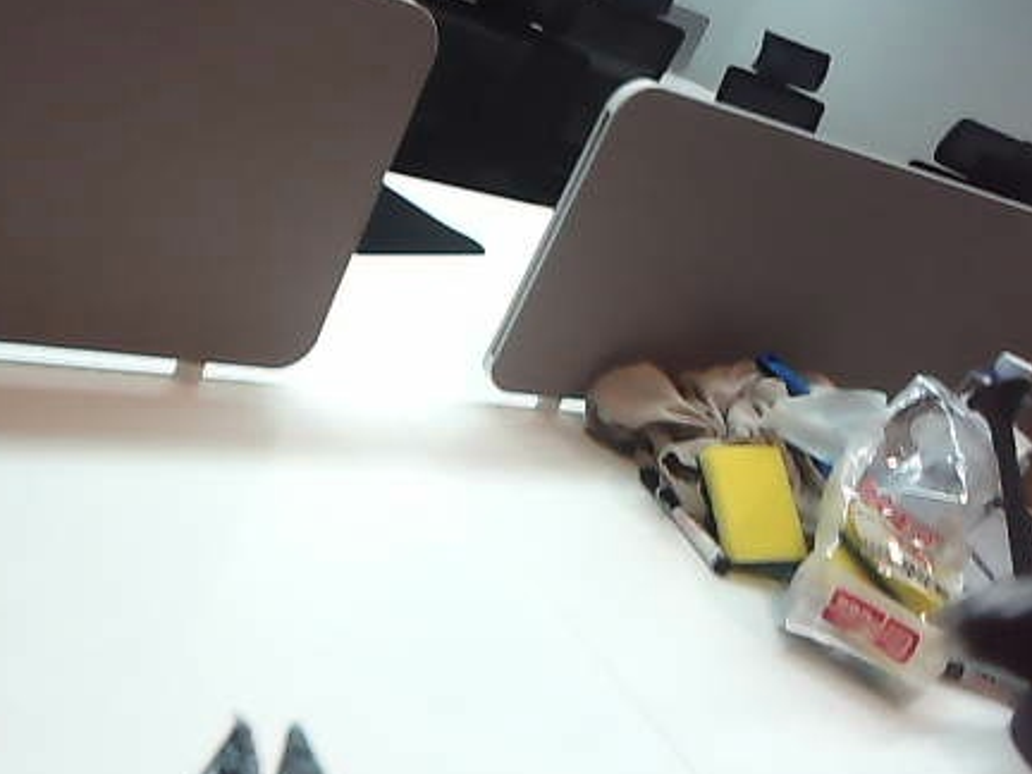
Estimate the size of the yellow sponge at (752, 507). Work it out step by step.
True size ≈ 10.7 cm
Edges: (736, 444), (768, 564)
Size in the image = √((768 - 736)² + (564 - 444)²) = 124 px
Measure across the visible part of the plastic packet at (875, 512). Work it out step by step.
True size ≈ 13.0 cm
Edges: (824, 494), (967, 546)
Size in the image = √((967 - 824)² + (546 - 494)²) = 152 px
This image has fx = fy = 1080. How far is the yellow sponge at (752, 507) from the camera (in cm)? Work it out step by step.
Distance from the camera = focal length · true size / size in the image = 1080 · 10.7 / 124 = 93.2 cm
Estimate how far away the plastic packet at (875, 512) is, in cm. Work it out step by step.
Distance from the camera = focal length · true size / size in the image = 1080 · 13.0 / 152 = 92.4 cm
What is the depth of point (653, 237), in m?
1.020
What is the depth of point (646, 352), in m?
1.101
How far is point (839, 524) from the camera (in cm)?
87.8
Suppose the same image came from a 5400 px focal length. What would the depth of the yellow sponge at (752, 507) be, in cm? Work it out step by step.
Distance from the camera = focal length · true size / size in the image = 5400 · 10.7 / 124 = 466.0 cm
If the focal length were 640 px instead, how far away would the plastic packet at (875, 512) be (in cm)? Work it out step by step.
Distance from the camera = focal length · true size / size in the image = 640 · 13.0 / 152 = 54.7 cm
